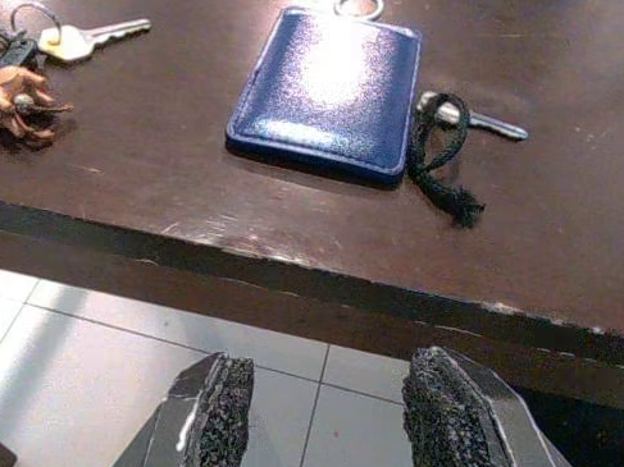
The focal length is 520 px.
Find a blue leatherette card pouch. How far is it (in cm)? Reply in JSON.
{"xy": [326, 101], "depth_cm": 21.1}
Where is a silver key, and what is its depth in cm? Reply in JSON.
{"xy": [69, 44], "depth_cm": 22.6}
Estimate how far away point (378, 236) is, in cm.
18.7
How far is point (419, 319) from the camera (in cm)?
18.7
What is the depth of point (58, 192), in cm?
18.4
